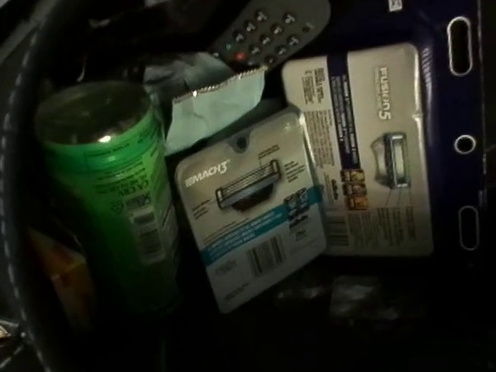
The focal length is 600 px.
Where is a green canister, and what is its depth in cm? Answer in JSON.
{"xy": [115, 208], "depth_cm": 33.8}
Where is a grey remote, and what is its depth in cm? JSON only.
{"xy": [274, 24], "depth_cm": 35.5}
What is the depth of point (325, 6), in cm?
34.0
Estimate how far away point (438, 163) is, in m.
0.378
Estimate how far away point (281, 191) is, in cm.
40.2
